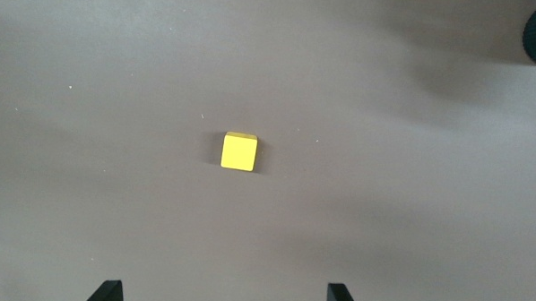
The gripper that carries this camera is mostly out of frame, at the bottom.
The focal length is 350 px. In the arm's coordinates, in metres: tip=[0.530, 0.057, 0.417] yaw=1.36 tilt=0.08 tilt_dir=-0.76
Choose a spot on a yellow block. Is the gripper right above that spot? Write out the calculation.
Yellow block: pixel (240, 146)
Spot straight below the gripper: (252, 159)
Error right in the image ≈ -0.018 m
Error up in the image ≈ 0.020 m
Image right, in the arm's axes = (cos(yaw), sin(yaw)) = (cos(1.36), sin(1.36)) = (0.209, 0.978)
Image up, in the arm's axes = (-sin(yaw), cos(yaw)) = (-0.978, 0.209)
Move = error right × image right + error up × image up = -0.018 × (0.209, 0.978) + 0.020 × (-0.978, 0.209) = (-0.023, -0.013) m
Goal = tip + move = (0.530, 0.057) + (-0.023, -0.013) = (0.507, 0.044) m
Distance to move = √((-0.023)² + (-0.013)²) = 0.026 m
Lined up (within 0.02 m)? 0.026 ≥ 0.02, so no
